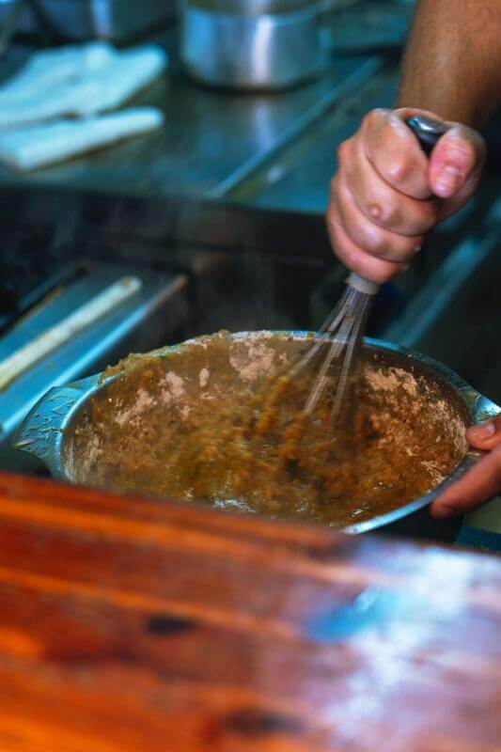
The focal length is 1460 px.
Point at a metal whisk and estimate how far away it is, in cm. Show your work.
Pixel: (352, 312)
Edges: (309, 411), (430, 120)
Size in pixels = sqrt((430 - 309)^2 + (411 - 120)^2) = 315 px
Real size: about 21.8 cm
Distance from the camera = focal length * real size / size in pixels = 1460 * 21.8 / 315 = 101.0 cm
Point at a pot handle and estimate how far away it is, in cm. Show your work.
Pixel: (50, 425)
Edges: (35, 456), (90, 377)
Size in pixels = sqrt((90 - 35)^2 + (456 - 377)^2) = 96 px
Real size: about 6.0 cm
Distance from the camera = focal length * real size / size in pixels = 1460 * 6.0 / 96 = 91.2 cm
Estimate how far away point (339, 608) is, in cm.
64.1
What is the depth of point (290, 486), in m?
0.993
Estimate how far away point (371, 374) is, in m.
1.004
